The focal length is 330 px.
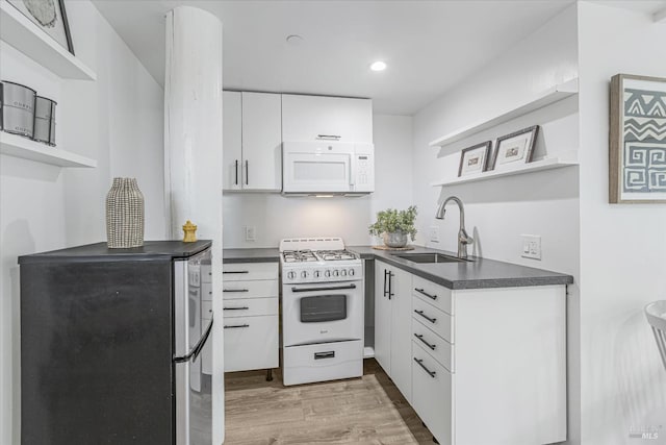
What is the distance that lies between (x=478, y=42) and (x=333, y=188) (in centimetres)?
144

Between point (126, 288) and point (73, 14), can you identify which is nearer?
point (126, 288)

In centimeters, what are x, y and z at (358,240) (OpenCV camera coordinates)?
(26, 18, 328)

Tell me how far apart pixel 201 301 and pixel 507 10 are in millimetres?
2046

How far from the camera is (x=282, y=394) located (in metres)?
2.35

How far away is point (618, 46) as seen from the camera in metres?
1.64

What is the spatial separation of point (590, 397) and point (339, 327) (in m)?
1.50

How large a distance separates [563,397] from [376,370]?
139 centimetres

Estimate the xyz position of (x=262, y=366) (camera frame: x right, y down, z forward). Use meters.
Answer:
(-0.54, 1.09, 2.49)

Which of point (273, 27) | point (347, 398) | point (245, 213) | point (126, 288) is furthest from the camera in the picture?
point (245, 213)

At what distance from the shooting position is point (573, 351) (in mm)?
1618

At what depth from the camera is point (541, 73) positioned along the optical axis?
5.90 ft

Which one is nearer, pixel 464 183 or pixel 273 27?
pixel 273 27

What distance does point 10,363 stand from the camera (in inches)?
44.7

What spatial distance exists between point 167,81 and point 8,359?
1.38 meters

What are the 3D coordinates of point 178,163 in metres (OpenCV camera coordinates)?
(-0.81, -0.31, 1.72)

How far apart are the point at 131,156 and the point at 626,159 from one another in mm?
2770

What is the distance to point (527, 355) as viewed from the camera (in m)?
1.61

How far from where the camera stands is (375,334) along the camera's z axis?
109 inches

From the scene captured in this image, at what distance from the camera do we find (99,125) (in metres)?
1.64

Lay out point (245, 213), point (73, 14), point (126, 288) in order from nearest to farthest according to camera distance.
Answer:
point (126, 288), point (73, 14), point (245, 213)

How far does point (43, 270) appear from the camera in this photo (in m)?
1.09

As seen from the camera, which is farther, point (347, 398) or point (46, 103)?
point (347, 398)
